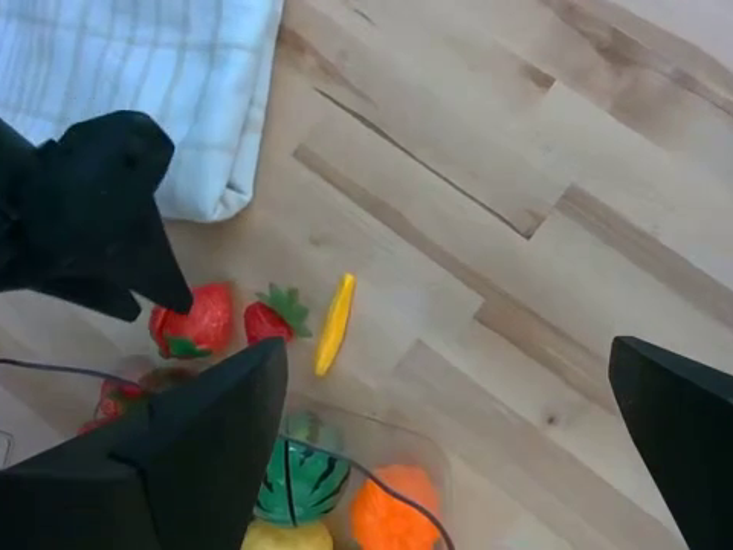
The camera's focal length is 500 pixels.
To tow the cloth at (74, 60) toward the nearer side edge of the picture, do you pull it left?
yes
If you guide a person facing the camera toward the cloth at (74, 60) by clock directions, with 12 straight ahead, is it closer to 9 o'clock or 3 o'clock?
3 o'clock
